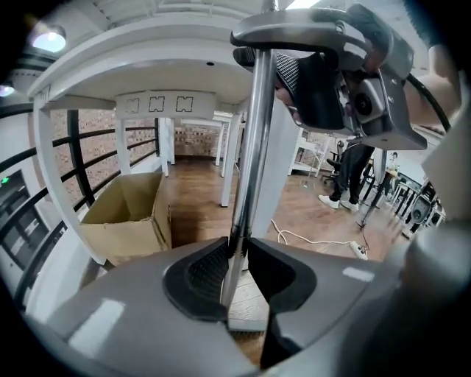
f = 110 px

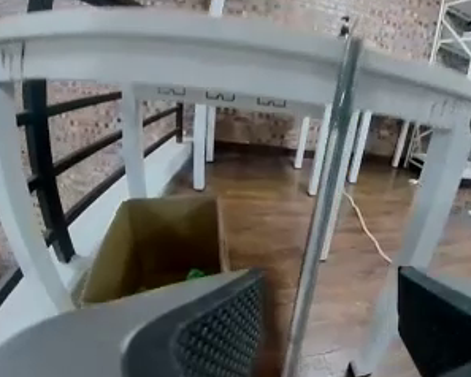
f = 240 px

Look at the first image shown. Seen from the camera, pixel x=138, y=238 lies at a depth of 10.7 in.
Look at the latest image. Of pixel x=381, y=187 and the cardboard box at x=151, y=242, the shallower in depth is the cardboard box at x=151, y=242.
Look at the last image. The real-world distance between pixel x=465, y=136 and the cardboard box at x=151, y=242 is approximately 34.8 in.
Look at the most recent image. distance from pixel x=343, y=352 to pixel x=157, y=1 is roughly 95.9 in
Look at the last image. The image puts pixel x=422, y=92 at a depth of 8.5 in.
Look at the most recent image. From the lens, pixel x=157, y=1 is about 66.3 in away.
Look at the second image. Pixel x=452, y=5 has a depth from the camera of 48.2 in.
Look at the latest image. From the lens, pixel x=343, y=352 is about 22.5 in away.
